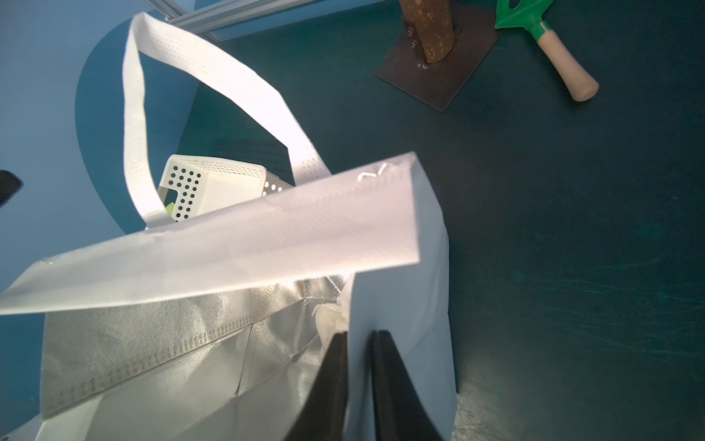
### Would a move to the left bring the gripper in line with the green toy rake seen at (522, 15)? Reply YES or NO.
NO

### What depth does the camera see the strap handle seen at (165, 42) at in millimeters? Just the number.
142

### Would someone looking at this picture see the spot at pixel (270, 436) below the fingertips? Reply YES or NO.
YES

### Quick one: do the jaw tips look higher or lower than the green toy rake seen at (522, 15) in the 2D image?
lower

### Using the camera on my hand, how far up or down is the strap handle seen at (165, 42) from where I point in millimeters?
105 up

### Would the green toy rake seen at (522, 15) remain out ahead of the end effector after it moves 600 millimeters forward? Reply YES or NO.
NO

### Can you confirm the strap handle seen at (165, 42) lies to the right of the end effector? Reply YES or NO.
NO

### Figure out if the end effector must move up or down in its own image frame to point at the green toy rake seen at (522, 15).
up

